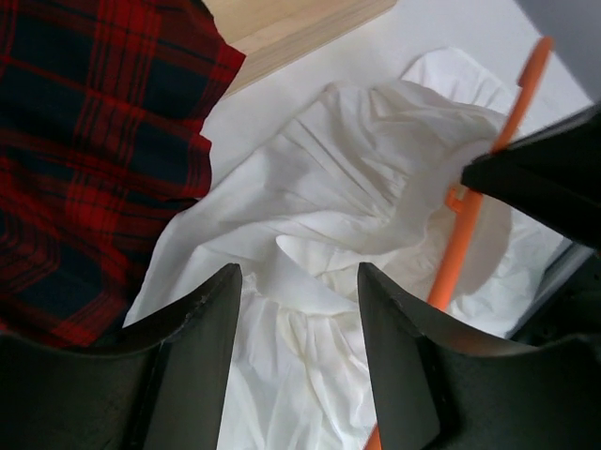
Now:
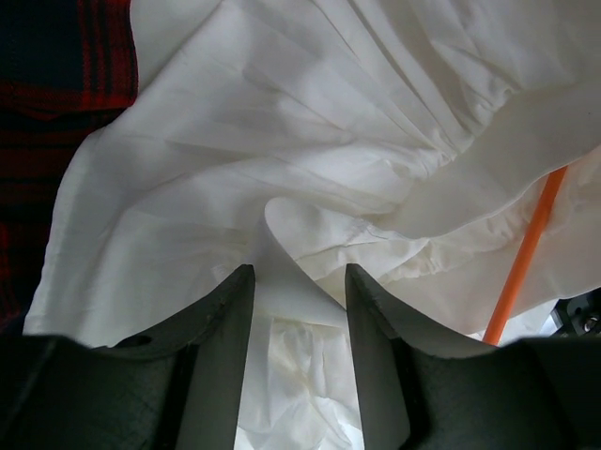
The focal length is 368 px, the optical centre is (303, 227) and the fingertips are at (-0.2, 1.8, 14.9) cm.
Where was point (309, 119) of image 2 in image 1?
[302, 202]
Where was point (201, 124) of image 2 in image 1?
[239, 210]
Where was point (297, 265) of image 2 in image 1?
[298, 272]
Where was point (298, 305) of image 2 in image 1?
[297, 296]
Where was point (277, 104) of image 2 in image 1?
[283, 196]
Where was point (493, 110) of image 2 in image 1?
[400, 188]
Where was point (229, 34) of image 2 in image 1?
[257, 166]
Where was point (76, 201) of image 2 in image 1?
[165, 248]
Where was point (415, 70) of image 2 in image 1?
[358, 178]
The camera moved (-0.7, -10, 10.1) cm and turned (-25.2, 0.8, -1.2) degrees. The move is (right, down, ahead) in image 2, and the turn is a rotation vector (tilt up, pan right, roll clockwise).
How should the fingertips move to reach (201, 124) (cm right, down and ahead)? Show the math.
Same point in image 1: (239, 210)
Lens distortion: small
Without the rotation = (239, 210) rotated by (25.2, -0.8, 1.2) degrees = (227, 31)
Parallax in y = 31 - 124 = -93 px
Pixels from centre = 31 - 227 = -196 px
Depth = (focal length * move down - pixels from centre * move ahead) / parallax = (368 * (-10) - (-196) * 10.1) / (-93) = (-3680 - (-1979.6)) / (-93) = -1700.4 / (-93) = 18.3 cm
Right of the camera = (x - centre x) * depth / focal length = (201 - 303) * 18.3 / 368 = -5.1 cm
Down from the camera = (y - centre y) * depth / focal length = (124 - 227) * 18.3 / 368 = -5.1 cm
Offset = (right, down, depth) - fingertips = (-5.1, -5.1, 18.3) - (-0.2, 1.8, 14.9) = (-4.9, -6.9, 3.4) cm
Between the fingers? no
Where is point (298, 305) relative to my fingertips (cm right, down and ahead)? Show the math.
Same point in image 1: (297, 296)
Lens distortion: small
Without the rotation = (297, 296) rotated by (25.2, -0.8, 1.2) degrees = (292, 131)
Parallax in y = 131 - 305 = -174 px
Pixels from centre = 131 - 227 = -96 px
Depth = (focal length * move down - pixels from centre * move ahead) / parallax = (368 * (-10) - (-96) * 10.1) / (-174) = (-3680 - (-969.6)) / (-174) = -2710.4 / (-174) = 15.6 cm
Right of the camera = (x - centre x) * depth / focal length = (298 - 303) * 15.6 / 368 = -0.2 cm
Down from the camera = (y - centre y) * depth / focal length = (305 - 227) * 15.6 / 368 = 3.3 cm
Offset = (right, down, depth) - fingertips = (-0.2, 3.3, 15.6) - (-0.2, 1.8, 14.9) = (0.0, 1.5, 0.7) cm
Between the fingers? maybe
